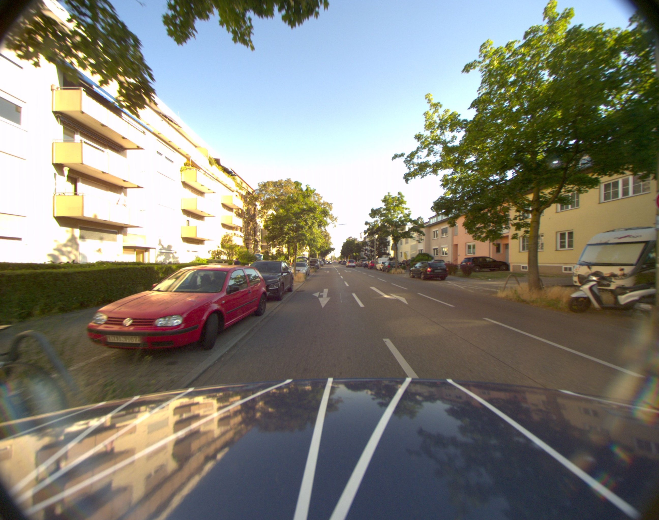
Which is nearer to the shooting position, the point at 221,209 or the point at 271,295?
the point at 271,295

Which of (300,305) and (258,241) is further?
(258,241)

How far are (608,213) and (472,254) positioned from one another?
14.9 m

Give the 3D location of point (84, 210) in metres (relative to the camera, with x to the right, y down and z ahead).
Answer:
(-12.81, -2.74, 12.04)

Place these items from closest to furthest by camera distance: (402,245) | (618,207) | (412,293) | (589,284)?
1. (589,284)
2. (412,293)
3. (618,207)
4. (402,245)

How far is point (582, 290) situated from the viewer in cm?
663

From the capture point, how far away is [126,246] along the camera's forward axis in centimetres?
1591

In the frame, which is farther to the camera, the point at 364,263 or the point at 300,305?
the point at 364,263

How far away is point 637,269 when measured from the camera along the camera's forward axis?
8688 mm

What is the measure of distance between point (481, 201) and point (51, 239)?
72.3ft

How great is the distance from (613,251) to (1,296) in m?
19.3

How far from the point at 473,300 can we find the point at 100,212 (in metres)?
19.5

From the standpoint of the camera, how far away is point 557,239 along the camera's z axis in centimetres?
1893

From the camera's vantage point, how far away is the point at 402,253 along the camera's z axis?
59846 mm

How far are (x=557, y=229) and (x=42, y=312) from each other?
95.0ft

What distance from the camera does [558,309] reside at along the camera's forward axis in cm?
738

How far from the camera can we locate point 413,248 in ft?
176

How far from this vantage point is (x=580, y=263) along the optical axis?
1067 centimetres

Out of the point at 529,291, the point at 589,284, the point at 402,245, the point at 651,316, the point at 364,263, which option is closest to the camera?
the point at 651,316

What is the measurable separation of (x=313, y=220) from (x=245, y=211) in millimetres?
25282

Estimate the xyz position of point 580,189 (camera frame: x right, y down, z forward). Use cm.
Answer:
(1090, -318, 1010)

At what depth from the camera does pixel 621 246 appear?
9366 millimetres

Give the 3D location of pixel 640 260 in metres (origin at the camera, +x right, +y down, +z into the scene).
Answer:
(11.62, -0.09, 8.68)
